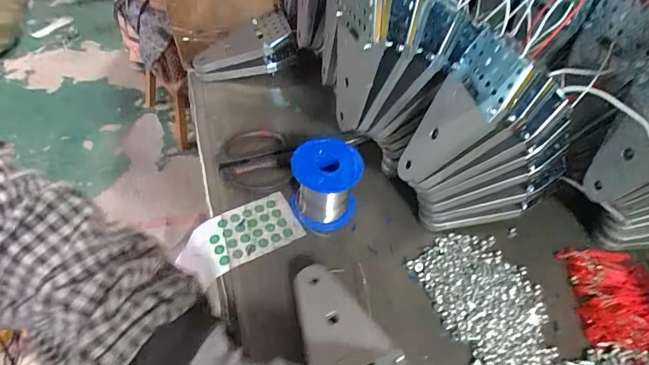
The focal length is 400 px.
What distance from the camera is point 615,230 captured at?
38.2 cm

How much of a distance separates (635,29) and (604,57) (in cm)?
2.8

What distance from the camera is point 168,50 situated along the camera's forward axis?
1119 millimetres

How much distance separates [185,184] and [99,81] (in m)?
0.915

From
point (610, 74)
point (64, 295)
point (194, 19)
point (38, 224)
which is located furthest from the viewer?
point (194, 19)

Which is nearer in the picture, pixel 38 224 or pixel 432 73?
pixel 38 224

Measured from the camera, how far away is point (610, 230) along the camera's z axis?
38.6 centimetres

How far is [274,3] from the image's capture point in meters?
0.527

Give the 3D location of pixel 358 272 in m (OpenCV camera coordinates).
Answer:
(0.031, 0.083, 0.365)

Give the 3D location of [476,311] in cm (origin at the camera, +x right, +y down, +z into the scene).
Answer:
(12.8, 10.9, 33.5)

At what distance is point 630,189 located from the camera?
0.318 metres

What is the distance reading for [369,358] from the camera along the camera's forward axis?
11.33 inches

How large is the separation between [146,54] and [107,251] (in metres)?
1.100

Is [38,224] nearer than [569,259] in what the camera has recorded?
Yes

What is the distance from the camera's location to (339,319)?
0.309 metres

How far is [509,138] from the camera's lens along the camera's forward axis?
1.015 ft

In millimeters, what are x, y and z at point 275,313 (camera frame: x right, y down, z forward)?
(-40, 107, 325)

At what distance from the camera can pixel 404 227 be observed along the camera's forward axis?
1.306 ft

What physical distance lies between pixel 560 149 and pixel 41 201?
1.331 ft

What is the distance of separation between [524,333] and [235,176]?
1.002 ft

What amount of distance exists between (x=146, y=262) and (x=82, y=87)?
2.120 meters

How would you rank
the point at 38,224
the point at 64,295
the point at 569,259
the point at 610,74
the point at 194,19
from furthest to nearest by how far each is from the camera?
1. the point at 194,19
2. the point at 569,259
3. the point at 610,74
4. the point at 38,224
5. the point at 64,295
